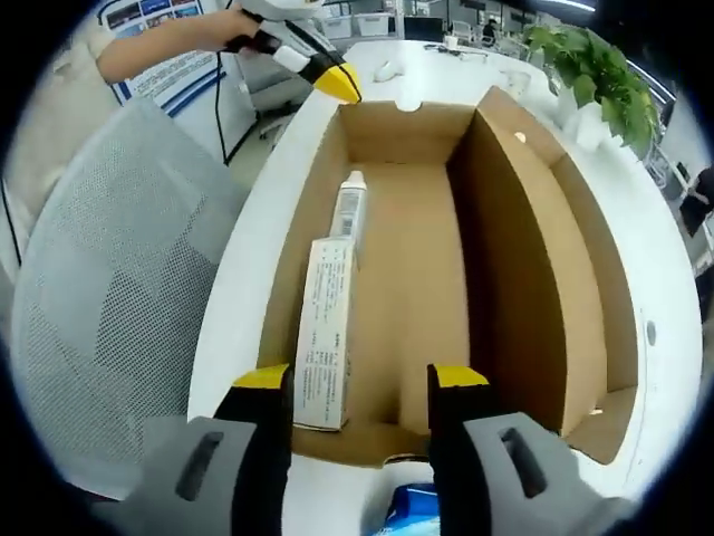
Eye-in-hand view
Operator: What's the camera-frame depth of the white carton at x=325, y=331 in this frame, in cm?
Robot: 12.5
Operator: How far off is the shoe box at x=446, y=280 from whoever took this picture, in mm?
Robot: 195
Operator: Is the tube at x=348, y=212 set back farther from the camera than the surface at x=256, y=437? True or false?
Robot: true
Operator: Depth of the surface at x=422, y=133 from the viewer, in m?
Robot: 0.228
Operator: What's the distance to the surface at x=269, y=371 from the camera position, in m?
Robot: 0.098
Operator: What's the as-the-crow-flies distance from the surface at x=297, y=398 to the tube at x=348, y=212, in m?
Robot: 0.155
